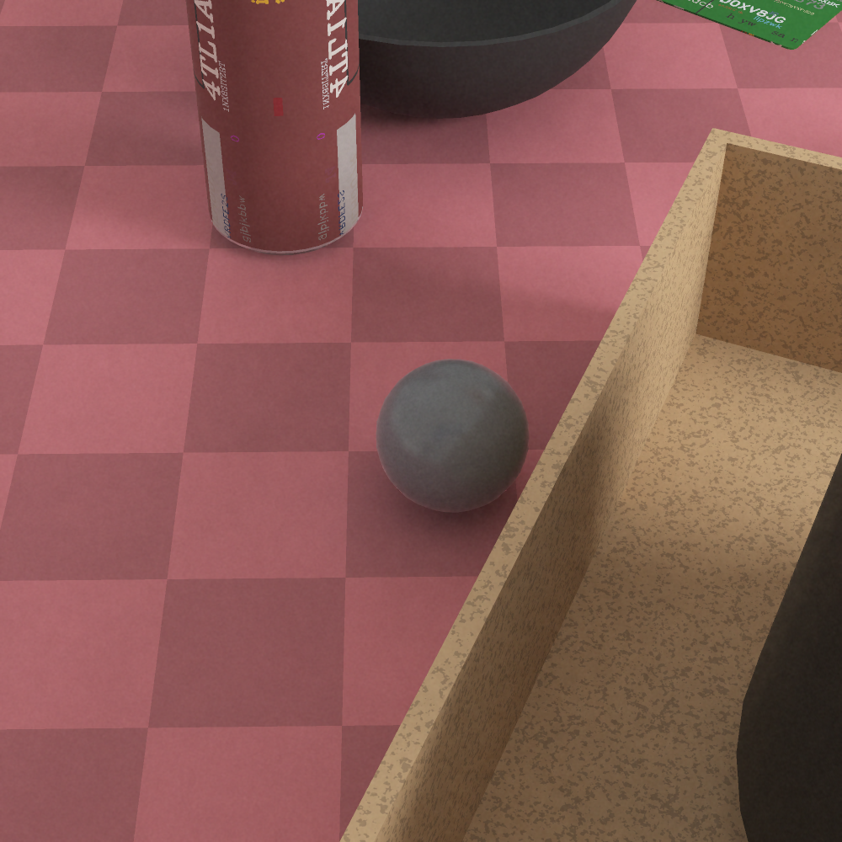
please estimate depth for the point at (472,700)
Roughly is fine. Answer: 34 centimeters
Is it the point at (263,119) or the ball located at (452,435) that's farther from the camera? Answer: the point at (263,119)
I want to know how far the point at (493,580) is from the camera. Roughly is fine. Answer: 34 centimeters
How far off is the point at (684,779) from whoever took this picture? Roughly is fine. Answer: 39 centimeters
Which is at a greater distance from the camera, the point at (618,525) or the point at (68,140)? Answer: the point at (68,140)
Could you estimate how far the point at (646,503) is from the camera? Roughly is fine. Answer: 45 centimeters
